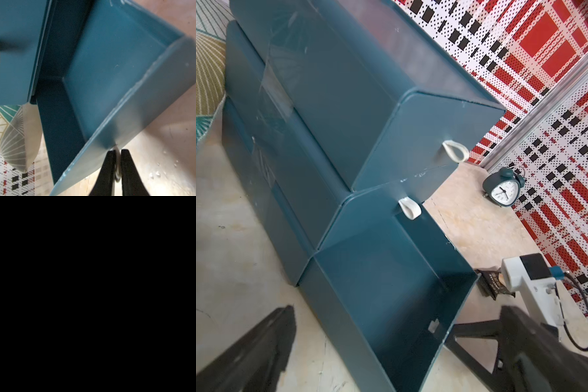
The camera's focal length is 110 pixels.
measured distance the surface at (2, 164) to the bottom drawer at (112, 68):
70.4 cm
lens-to-bottom drawer at (112, 68) distance:
12.7 cm
camera-to-surface at (125, 156) distance:
8.1 cm
camera depth of the surface at (165, 171):
9.3 cm
the surface at (55, 116) depth:
19.9 cm
distance from camera to the surface at (10, 41):
12.7 cm
the surface at (91, 178) camera depth:
18.8 cm
